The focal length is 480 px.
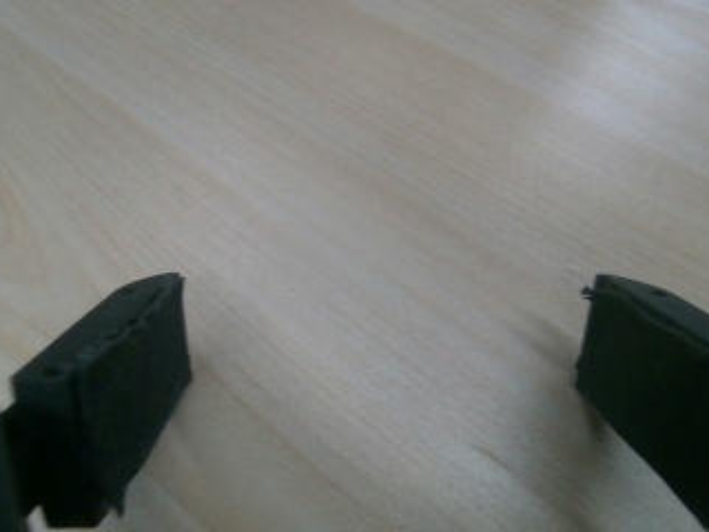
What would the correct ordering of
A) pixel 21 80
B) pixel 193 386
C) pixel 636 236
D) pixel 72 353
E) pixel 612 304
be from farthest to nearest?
1. pixel 21 80
2. pixel 636 236
3. pixel 193 386
4. pixel 612 304
5. pixel 72 353

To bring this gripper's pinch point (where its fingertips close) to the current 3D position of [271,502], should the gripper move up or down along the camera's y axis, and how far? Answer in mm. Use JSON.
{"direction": "down", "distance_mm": 37}

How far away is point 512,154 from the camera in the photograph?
13.6 centimetres

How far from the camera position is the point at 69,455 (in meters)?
0.059

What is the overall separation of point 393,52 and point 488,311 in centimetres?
9.0

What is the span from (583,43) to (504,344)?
0.364ft

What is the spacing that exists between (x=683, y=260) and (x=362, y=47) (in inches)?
4.32

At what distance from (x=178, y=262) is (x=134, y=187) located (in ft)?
0.091

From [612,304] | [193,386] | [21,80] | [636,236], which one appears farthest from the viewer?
[21,80]

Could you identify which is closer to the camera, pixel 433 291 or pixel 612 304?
pixel 612 304

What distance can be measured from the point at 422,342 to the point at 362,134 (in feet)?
0.206

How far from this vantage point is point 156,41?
0.153 meters

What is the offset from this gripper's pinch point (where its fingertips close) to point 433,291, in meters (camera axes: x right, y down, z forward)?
(0.014, -0.003, 0.002)

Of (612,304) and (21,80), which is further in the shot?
(21,80)

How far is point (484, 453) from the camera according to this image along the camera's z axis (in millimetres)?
98

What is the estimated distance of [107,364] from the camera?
0.063 metres

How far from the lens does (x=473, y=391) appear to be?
0.104 metres

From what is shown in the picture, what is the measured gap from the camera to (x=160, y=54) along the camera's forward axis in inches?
5.91

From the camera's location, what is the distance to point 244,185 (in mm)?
127

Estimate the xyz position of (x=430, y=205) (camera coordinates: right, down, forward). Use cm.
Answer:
(2.0, -1.6, 12.6)

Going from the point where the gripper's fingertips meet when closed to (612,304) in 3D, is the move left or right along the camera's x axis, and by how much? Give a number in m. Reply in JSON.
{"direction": "right", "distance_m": 0.038}

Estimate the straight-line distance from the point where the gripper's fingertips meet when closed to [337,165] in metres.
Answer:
0.042

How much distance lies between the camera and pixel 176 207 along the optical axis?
4.86 inches

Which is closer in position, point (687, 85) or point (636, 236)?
point (636, 236)

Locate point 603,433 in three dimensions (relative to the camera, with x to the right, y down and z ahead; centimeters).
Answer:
(5.2, 3.5, 10.1)

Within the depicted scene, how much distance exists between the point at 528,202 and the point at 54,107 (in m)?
0.138

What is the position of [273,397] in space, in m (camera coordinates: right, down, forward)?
(-0.017, 0.028, 0.102)
